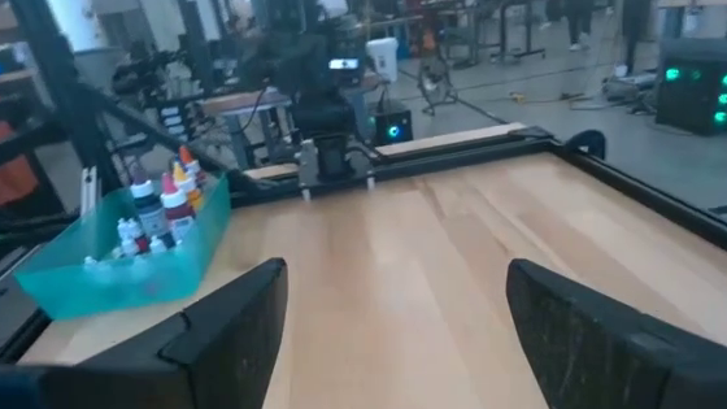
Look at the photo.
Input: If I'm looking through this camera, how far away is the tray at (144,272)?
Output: 454 millimetres.
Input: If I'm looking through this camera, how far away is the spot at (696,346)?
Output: 63 millimetres.
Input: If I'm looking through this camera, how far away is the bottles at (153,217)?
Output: 572 millimetres.
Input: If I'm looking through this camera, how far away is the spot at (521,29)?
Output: 4824 millimetres.
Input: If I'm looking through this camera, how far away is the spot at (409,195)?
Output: 649 millimetres.
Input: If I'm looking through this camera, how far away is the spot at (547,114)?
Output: 3784 millimetres.
